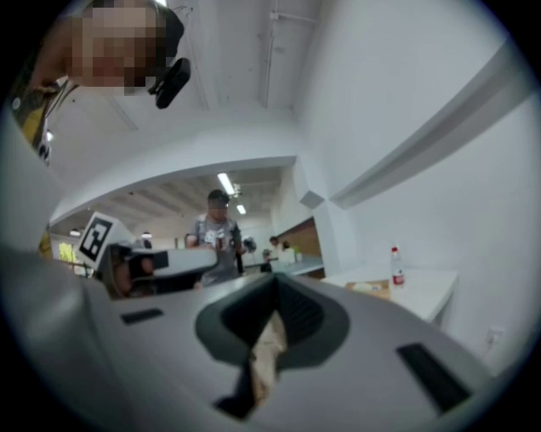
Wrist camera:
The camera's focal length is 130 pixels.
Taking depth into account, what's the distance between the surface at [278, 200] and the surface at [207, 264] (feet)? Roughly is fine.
14
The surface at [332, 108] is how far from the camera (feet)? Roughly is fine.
3
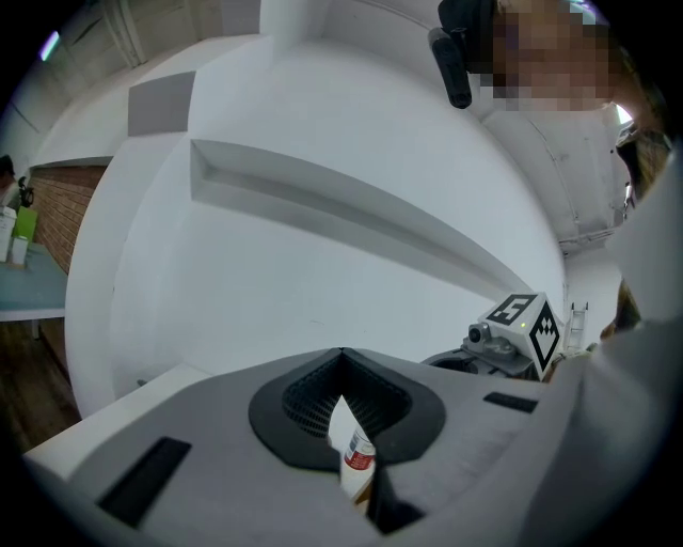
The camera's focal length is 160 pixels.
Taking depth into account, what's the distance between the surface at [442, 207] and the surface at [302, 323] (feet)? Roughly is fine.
2
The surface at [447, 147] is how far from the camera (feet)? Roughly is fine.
2
